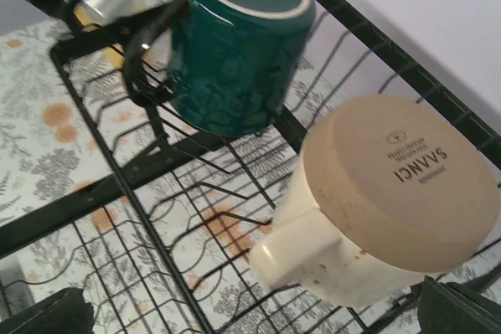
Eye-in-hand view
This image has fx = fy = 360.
Q1. width check, the tan-beige cup seen at [386, 213] vs 4 inches: is it wider
A1. nope

Q2. Estimate the real-world distance between the rack seen at [172, 312] and the dark green glazed ceramic mug seen at [238, 17]. Answer in inches.
A2. 12.6 inches

